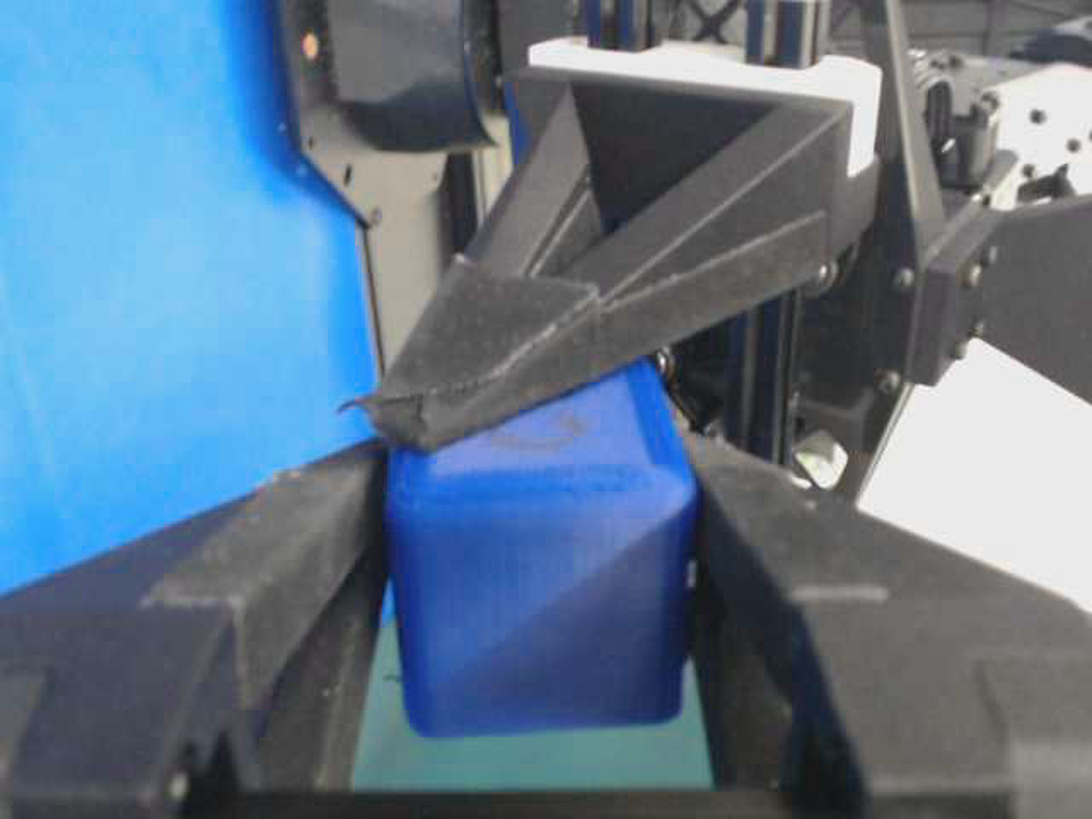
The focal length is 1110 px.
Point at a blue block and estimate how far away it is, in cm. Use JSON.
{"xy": [538, 580], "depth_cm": 12.7}
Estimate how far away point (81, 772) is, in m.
0.077
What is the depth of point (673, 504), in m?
0.125
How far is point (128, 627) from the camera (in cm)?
8.5
